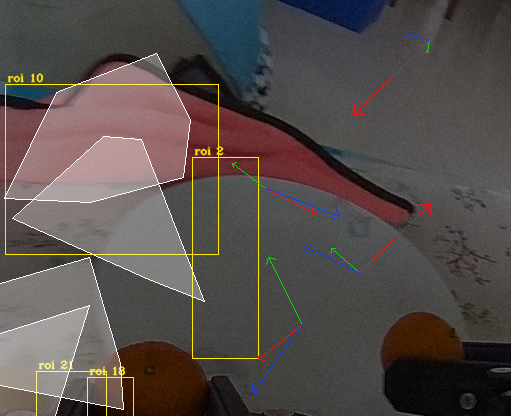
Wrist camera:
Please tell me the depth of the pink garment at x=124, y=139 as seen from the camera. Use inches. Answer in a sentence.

The camera is 13.4 inches from the pink garment at x=124, y=139.

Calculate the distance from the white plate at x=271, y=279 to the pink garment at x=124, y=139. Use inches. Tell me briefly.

About 5.1 inches apart.

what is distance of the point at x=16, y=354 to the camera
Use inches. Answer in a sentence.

I'd say 8.8 inches.

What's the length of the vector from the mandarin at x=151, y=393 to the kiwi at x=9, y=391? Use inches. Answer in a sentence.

I get 3.7 inches.

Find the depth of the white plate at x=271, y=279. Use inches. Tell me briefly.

Close to 11.9 inches.

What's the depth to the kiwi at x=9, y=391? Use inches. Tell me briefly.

7.4 inches or so.

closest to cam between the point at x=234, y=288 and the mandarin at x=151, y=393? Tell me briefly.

Looks like the mandarin at x=151, y=393.

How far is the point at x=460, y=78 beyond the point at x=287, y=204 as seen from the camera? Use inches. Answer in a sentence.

The point at x=460, y=78 sits 54.4 inches further back.

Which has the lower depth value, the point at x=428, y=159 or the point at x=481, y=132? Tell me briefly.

The point at x=428, y=159, I think.

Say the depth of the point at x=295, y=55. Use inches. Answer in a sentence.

I'd estimate 57.0 inches.

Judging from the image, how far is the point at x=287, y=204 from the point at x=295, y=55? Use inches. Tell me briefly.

Close to 46.3 inches.

